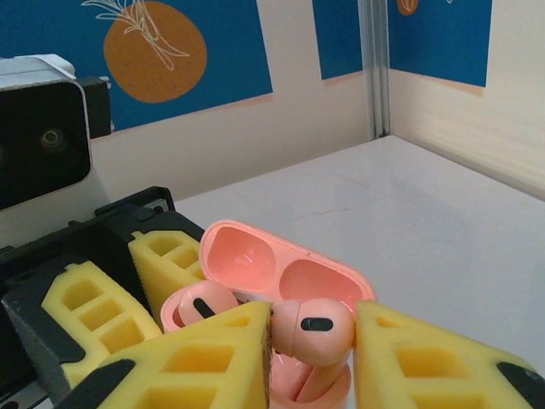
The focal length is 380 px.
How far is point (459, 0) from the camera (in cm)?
58.3
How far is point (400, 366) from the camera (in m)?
0.06
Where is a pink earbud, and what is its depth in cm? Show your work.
Pixel: (313, 331)
Endpoints: (277, 350), (350, 349)
Size in pixels = √((350 - 277)² + (350 - 349)²) = 73 px
Real size ≈ 1.7 cm
Distance = focal length × real size / size in pixels = 380 × 1.7 / 73 = 8.8 cm
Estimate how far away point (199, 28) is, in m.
0.64
